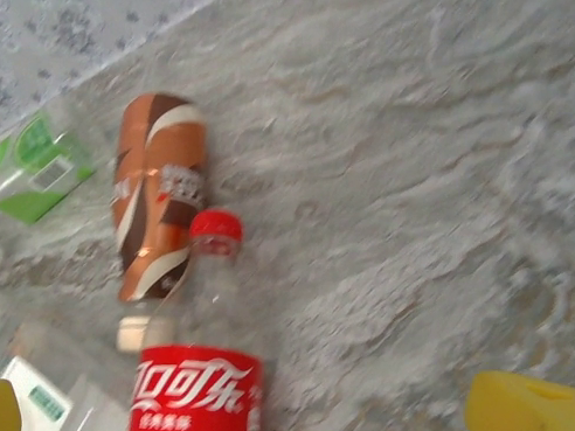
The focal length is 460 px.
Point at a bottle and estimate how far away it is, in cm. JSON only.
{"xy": [195, 416], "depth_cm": 18.9}
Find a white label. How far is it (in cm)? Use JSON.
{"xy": [44, 405], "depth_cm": 23.7}
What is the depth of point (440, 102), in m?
0.279
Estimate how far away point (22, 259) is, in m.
0.382
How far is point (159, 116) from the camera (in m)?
0.291
